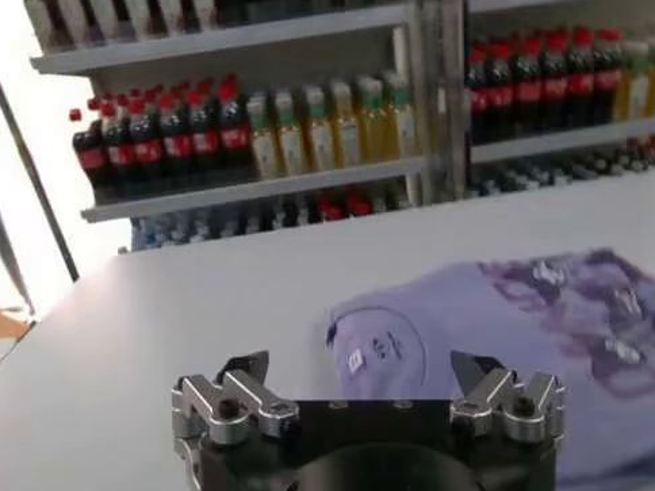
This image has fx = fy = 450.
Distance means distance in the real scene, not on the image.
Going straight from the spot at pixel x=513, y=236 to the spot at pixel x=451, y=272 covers 17.7 centimetres.
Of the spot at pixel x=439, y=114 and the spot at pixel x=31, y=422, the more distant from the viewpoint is the spot at pixel x=439, y=114.
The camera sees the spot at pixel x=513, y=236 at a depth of 53.4 centimetres.
